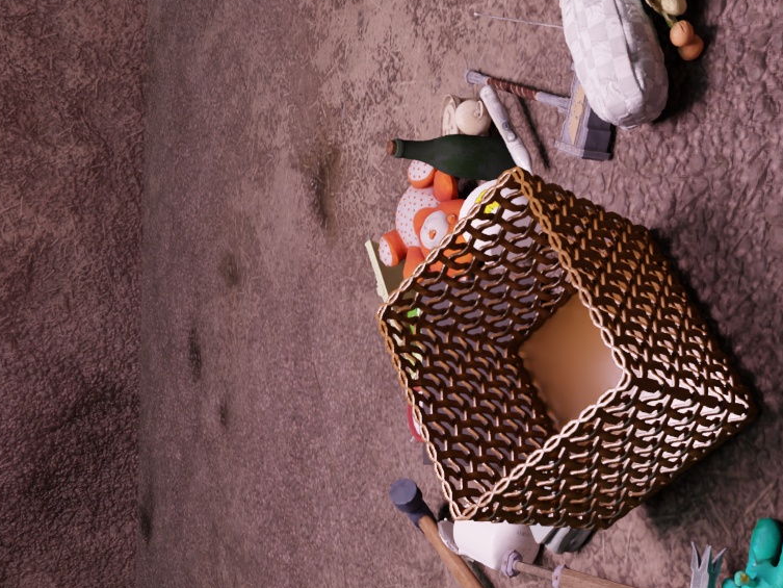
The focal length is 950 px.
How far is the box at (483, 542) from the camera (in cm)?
121.9
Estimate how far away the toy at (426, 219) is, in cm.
128.2
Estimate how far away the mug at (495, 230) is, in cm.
115.1
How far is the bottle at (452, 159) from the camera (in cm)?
117.2
